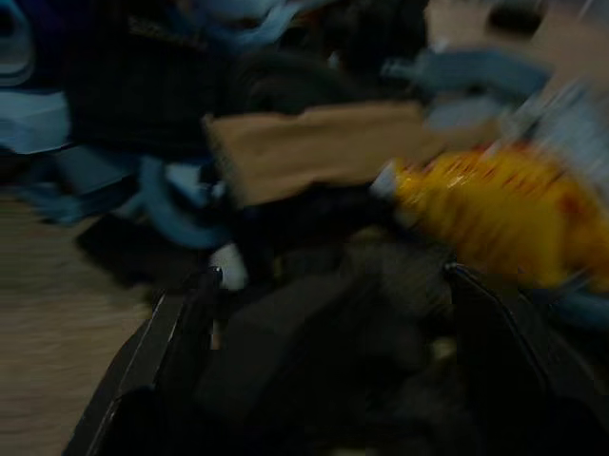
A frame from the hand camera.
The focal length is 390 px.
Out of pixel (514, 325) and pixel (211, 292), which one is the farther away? Pixel (211, 292) is more distant.
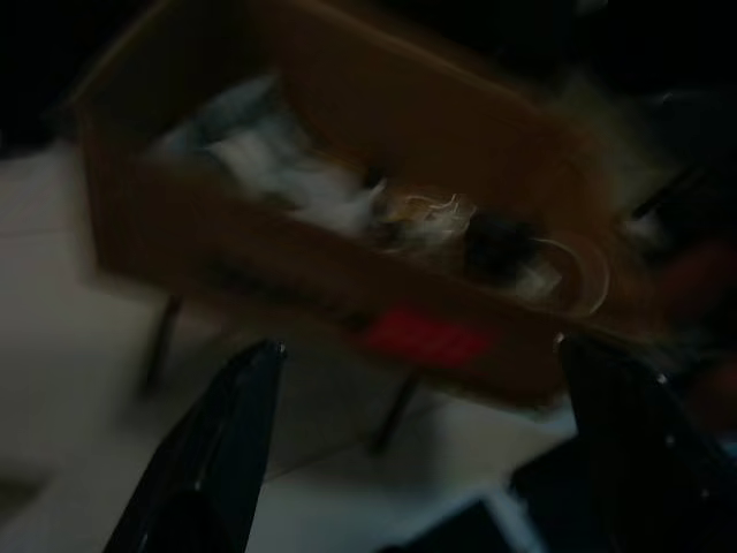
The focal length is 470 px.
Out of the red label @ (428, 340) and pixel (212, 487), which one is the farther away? The red label @ (428, 340) is more distant.
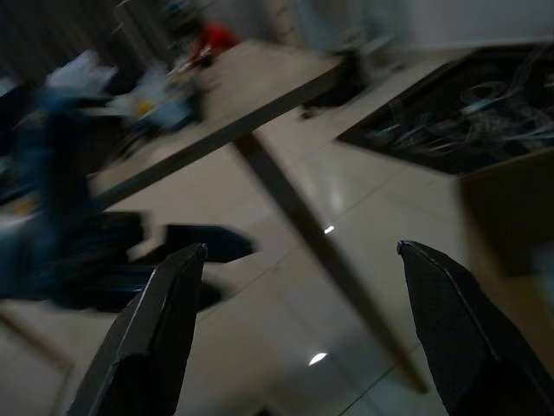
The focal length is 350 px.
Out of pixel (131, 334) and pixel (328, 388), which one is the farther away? Pixel (328, 388) is more distant.
